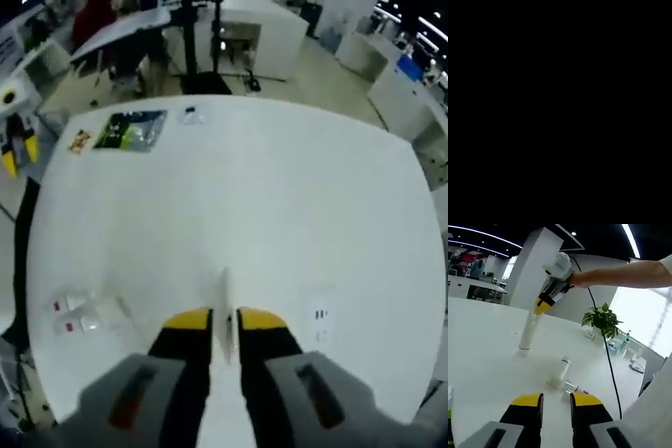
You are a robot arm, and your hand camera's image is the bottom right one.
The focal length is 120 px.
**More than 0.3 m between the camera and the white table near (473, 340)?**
Yes.

